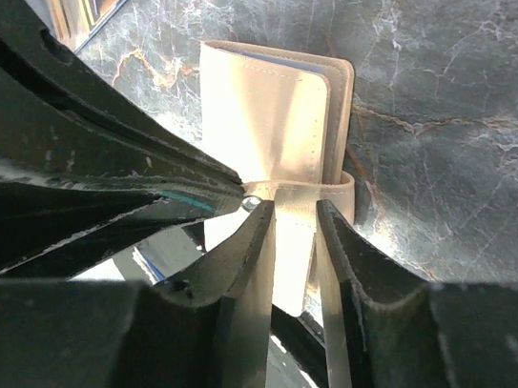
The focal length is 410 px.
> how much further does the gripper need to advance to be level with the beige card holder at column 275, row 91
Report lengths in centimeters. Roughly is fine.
3 centimeters
